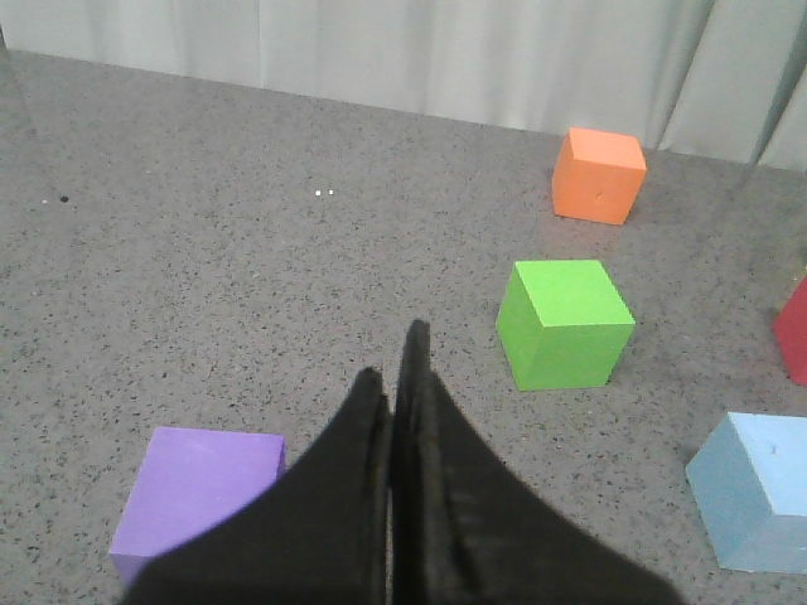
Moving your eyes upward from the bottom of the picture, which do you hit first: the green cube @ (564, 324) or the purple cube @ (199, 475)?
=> the purple cube
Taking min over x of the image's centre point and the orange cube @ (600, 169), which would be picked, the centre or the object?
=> the centre
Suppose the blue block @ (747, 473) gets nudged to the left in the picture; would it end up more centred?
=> yes
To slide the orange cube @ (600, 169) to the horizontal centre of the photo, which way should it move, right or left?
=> left
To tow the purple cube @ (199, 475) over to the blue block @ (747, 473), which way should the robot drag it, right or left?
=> right
